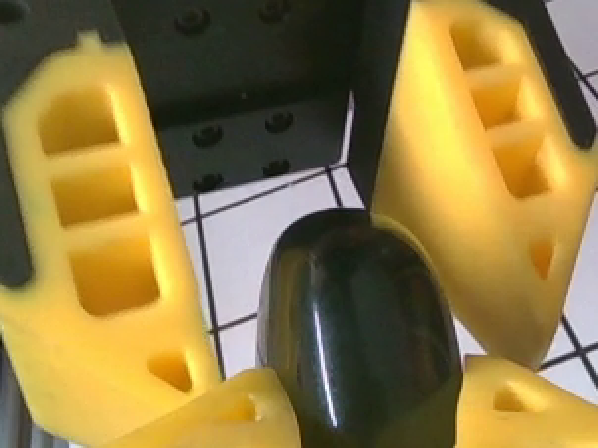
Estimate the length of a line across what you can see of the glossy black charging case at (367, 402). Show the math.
True span: about 1.7 cm
Opposite edges: (298, 417), (459, 383)
Span in the image = sqrt((459 - 298)^2 + (417 - 383)^2) = 165 px
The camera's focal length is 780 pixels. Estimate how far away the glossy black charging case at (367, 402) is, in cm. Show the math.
Distance from the camera = focal length * true span / span in the image = 780 * 1.7 / 165 = 8.0 cm
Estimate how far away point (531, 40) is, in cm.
13.4
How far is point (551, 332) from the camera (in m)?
0.12
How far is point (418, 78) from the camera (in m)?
0.13
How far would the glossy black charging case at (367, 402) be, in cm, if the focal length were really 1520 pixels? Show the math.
Distance from the camera = focal length * true span / span in the image = 1520 * 1.7 / 165 = 15.7 cm
